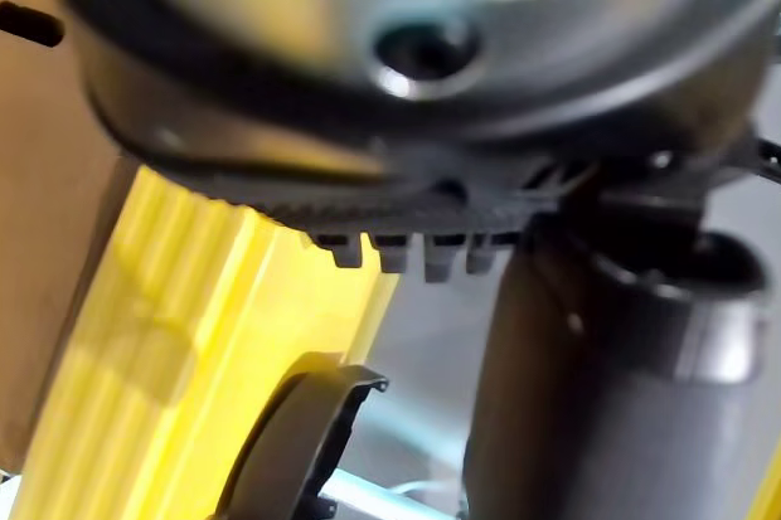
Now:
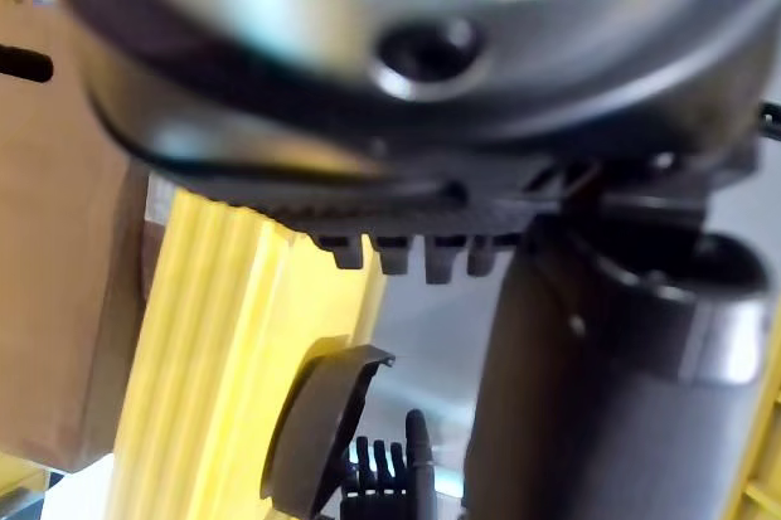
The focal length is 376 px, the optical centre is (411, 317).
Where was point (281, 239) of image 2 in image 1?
[265, 231]
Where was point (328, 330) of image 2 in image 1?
[319, 344]
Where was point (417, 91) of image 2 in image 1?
moved
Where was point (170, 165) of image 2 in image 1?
on the gripper
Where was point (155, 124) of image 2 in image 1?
on the gripper
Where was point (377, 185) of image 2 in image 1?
on the gripper
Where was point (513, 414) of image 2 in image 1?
on the gripper
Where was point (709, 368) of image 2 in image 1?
moved
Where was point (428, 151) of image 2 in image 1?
on the gripper
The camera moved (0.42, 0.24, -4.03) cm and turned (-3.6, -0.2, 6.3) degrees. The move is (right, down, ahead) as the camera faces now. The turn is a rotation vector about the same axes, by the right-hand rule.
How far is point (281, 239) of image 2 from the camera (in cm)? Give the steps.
Same point in image 1: (265, 231)
Lens distortion: small
Without the rotation = (265, 231) rotated by (3.6, 0.2, -6.3) degrees = (254, 223)
Disparity in x = 254 - 281 = -27 px
Pixels from centre = 254 - 411 = -157 px
Depth = (focal length * move right - pixels from centre * move ahead) / disparity = (376 * 0.42 - (-157) * (-4.03)) / (-27) = (157.92 - 632.71) / (-27) = -474.79 / (-27) = 17.6 cm
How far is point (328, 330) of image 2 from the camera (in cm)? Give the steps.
Same point in image 1: (319, 344)
Lens distortion: small
Without the rotation = (319, 344) rotated by (3.6, 0.2, -6.3) degrees = (323, 330)
Disparity in x = 323 - 328 = -5 px, too small to triangulate
Estimated depth ≈ 33.4 cm
